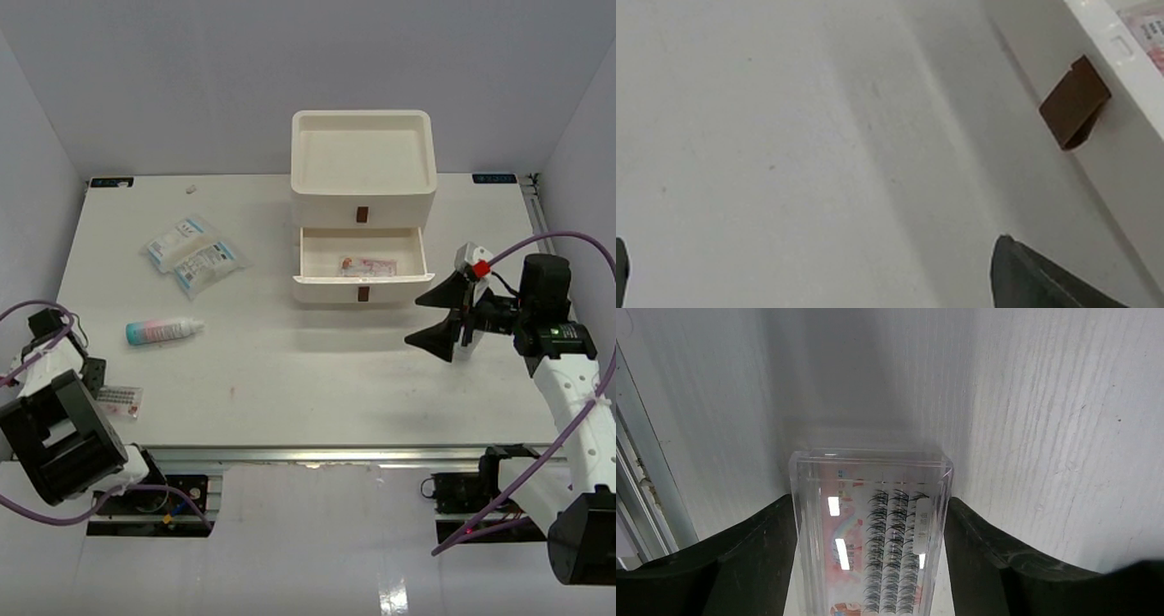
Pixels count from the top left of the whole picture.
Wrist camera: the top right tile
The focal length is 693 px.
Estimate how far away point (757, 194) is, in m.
0.400
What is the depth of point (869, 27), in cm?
44.3
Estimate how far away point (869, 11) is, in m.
0.449
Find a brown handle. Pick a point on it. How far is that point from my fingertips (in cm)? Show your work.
Where the fingertips would meet: pixel (807, 257), depth ≈ 14.9 cm
Brown handle: pixel (1075, 101), depth ≈ 26.5 cm
Ahead = object depth − fingertip depth = 26.5 − 14.9 = 11.6 cm
Right of the fingertips ≈ 9.8 cm
Down from the fingertips ≈ -4.7 cm
Total distance = √(ahead² + right² + down²) = √(11.6² + 9.8² + (-4.7)²) = 15.9 cm
